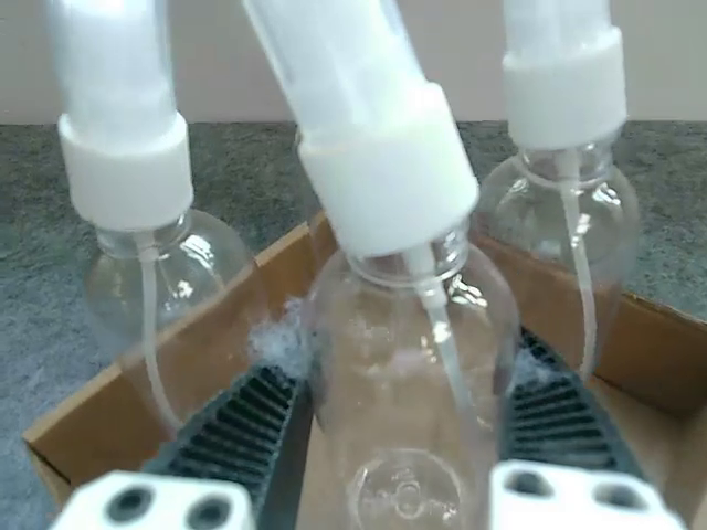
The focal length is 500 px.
The surface at 133,162 has a depth from the camera of 0.089 metres.
Seen from the camera, of the surface at 236,40 and the capped bottle @ 407,320 the further one is the surface at 236,40.
From the camera's viewpoint, the closer of the surface at 582,316 and the surface at 512,412 is the surface at 512,412.
In the depth comparison of the surface at 655,104 and the surface at 160,155, the closer one is the surface at 160,155.
The 3D distance between the capped bottle @ 407,320 and the surface at 512,412 comes to 0.027 metres.
